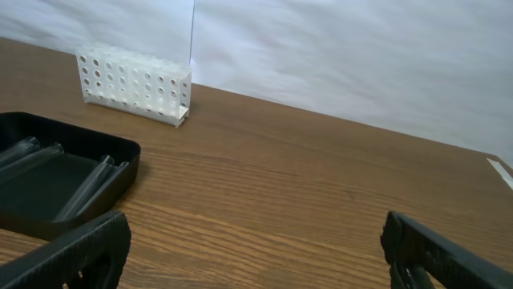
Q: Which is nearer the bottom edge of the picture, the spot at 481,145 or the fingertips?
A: The fingertips are closer to the bottom edge than the spot at 481,145.
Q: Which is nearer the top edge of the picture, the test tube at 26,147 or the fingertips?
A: The test tube at 26,147 is closer to the top edge than the fingertips.
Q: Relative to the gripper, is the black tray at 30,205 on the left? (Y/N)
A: Y.
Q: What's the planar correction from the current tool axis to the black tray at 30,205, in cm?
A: You'd move 24 cm left and 11 cm down.
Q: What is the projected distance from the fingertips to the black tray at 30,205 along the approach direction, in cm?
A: I'd say 14 cm.
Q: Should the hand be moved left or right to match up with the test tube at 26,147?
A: My answer: left.
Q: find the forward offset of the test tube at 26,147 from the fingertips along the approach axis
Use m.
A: 0.22 m from the fingertips.
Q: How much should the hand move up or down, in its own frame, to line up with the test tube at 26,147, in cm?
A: It's 9 cm down.
